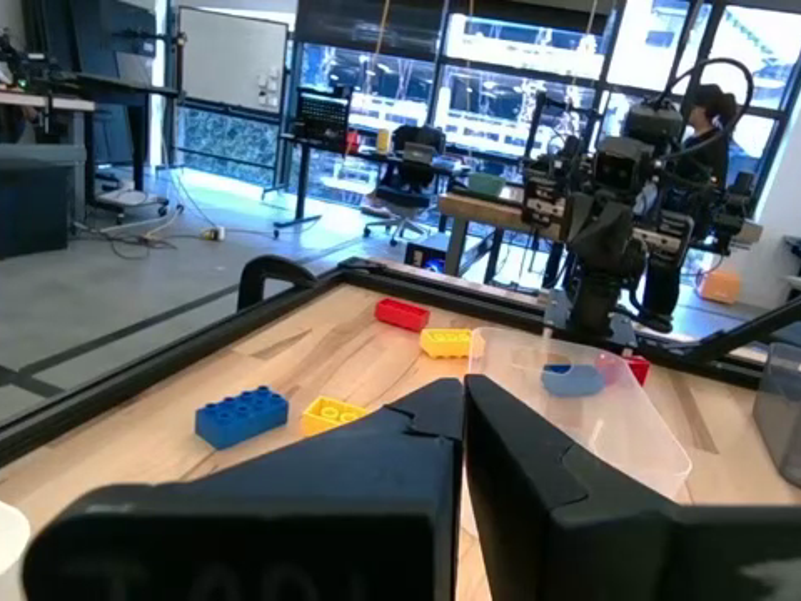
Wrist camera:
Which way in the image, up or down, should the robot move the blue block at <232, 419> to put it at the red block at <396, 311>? up
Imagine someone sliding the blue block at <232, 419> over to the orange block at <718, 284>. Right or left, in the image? right
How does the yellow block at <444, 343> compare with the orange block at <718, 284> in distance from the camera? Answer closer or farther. closer
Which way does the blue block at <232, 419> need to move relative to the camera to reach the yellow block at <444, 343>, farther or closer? farther
